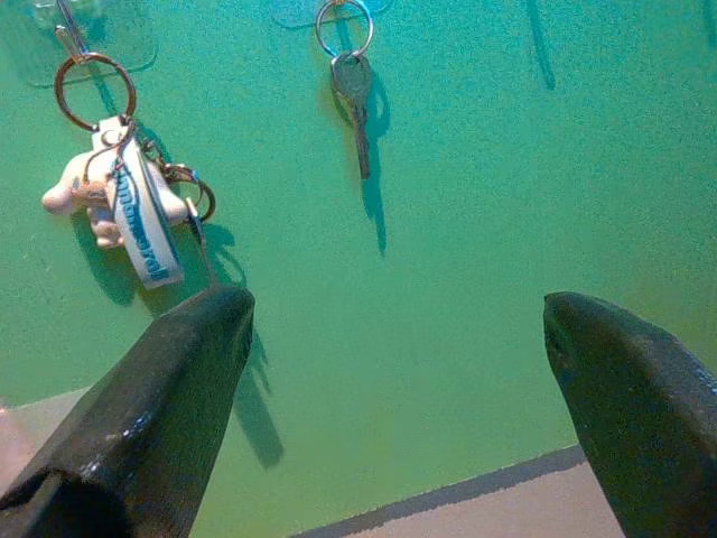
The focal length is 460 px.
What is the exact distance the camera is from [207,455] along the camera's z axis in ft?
0.265

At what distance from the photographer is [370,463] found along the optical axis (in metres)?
0.275

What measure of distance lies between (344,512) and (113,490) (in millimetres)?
265

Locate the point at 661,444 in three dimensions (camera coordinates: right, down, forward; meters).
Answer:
(0.043, 0.025, 0.065)

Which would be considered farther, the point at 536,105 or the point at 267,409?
the point at 267,409

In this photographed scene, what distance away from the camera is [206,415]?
0.255ft

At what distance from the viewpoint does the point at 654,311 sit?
282 mm

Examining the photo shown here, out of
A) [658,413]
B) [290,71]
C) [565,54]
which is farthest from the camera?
[565,54]

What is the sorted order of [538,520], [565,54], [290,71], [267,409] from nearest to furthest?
[290,71]
[565,54]
[267,409]
[538,520]

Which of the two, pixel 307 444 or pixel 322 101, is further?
pixel 307 444

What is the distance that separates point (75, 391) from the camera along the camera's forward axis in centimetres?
21.4

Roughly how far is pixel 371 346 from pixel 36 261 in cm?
15.7

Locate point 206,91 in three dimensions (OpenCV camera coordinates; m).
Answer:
(-0.062, -0.070, 0.181)

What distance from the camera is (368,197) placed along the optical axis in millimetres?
214

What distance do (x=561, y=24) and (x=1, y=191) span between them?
0.246 m

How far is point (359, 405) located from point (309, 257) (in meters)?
0.094

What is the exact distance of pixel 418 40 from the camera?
0.635 feet

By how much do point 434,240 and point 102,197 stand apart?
14.6 centimetres

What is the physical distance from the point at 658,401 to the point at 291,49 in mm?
174

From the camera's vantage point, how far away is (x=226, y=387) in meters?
0.087

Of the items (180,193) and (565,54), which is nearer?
(180,193)

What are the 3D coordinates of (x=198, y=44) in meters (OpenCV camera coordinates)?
(-0.063, -0.086, 0.175)

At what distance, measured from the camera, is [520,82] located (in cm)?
21.1
